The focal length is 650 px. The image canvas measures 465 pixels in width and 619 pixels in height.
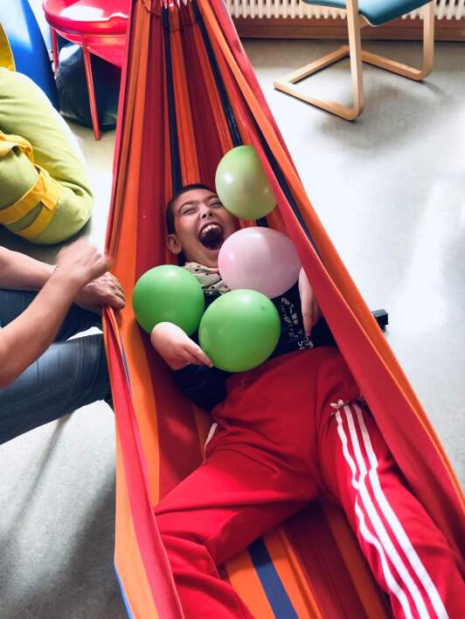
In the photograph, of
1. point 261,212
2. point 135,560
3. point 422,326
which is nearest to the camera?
point 135,560

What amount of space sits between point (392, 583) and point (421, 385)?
2.82 ft

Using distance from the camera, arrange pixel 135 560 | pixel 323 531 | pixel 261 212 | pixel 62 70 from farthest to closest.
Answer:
pixel 62 70 > pixel 261 212 > pixel 323 531 > pixel 135 560

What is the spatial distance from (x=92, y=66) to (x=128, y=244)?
5.35 ft

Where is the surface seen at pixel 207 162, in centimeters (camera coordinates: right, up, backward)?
(-6, 38, -168)

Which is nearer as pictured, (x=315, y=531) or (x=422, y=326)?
(x=315, y=531)

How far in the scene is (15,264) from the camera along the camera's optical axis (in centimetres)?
139

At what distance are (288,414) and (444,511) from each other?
0.34 meters

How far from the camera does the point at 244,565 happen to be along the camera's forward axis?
3.80 ft

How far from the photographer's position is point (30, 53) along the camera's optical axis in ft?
8.61

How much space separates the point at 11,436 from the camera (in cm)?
132

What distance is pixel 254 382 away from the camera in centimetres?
133

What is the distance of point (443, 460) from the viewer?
1.07 metres

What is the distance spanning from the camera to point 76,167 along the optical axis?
92.9 inches

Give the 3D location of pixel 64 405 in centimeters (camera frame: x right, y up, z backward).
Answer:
(-35, -20, -137)

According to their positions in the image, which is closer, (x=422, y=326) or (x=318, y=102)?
(x=422, y=326)

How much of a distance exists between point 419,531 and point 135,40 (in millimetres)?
1148

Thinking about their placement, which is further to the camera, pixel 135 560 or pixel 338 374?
pixel 338 374

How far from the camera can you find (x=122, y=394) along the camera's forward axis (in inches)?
44.9

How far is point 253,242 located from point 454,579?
75 centimetres

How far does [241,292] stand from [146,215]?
0.36 metres

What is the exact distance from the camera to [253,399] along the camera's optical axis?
1302 mm

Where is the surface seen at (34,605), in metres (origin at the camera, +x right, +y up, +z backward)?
(-0.43, -0.64, -1.40)
